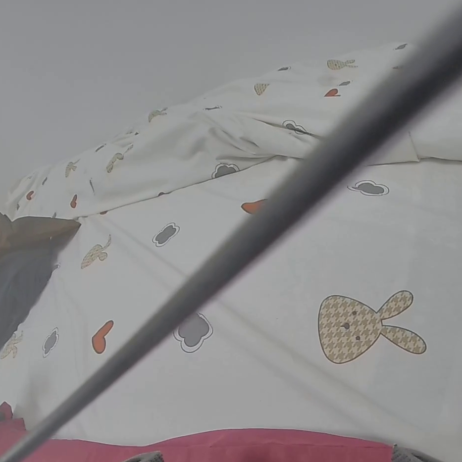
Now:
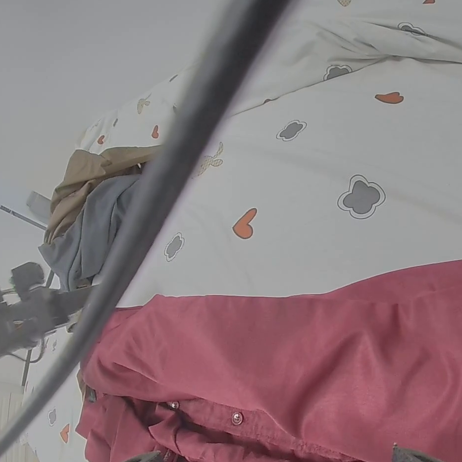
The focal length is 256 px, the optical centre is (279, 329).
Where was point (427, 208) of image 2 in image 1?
[246, 348]
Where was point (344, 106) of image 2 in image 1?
[214, 213]
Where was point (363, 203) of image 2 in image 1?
[194, 335]
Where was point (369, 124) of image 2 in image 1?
[225, 239]
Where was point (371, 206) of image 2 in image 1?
[199, 339]
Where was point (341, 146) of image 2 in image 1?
[194, 263]
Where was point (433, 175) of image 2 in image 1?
[263, 306]
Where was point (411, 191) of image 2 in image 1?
[237, 326]
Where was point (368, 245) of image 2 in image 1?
[185, 386]
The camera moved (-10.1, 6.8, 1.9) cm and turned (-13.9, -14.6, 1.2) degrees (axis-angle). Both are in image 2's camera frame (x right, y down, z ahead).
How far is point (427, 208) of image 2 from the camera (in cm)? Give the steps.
Same point in image 1: (246, 348)
Lens distortion: too large to triangulate
Depth by eye ~ 19.0 cm
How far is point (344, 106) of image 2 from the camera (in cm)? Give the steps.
Same point in image 1: (214, 213)
Lens distortion: too large to triangulate
Depth by eye ~ 27.1 cm
